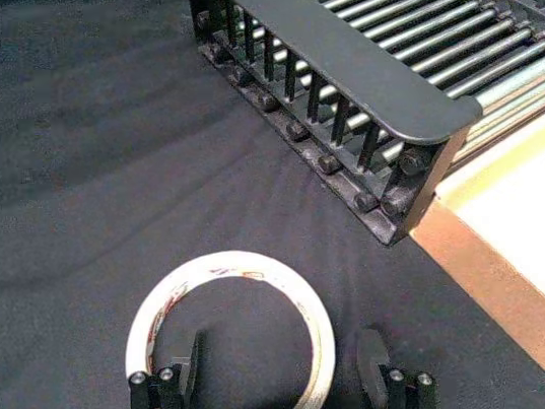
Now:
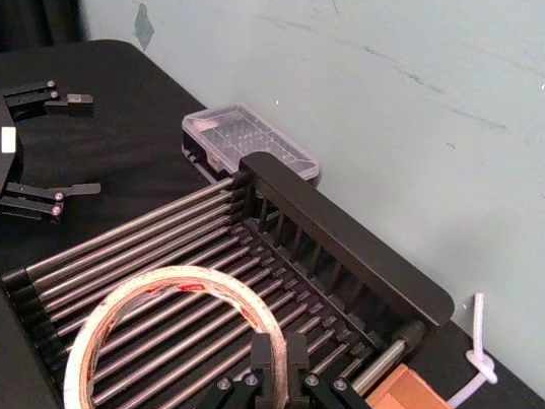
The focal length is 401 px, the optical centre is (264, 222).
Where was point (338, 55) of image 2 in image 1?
out of view
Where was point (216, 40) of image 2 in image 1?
out of view
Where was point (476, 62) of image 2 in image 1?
out of view
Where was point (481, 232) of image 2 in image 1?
out of view
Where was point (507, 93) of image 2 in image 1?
out of view
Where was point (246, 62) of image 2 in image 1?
out of view
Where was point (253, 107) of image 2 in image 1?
out of view
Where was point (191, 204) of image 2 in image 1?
out of view
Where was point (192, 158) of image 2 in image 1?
out of view
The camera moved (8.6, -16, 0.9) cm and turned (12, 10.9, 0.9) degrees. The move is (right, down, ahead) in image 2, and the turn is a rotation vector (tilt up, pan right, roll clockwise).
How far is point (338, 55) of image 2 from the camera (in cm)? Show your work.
Match in image 1: out of view, so can't triangulate
Depth by eye ~ 37.1 cm
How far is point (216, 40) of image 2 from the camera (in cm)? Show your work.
Match in image 1: out of view, so can't triangulate
Depth by eye ~ 51.9 cm
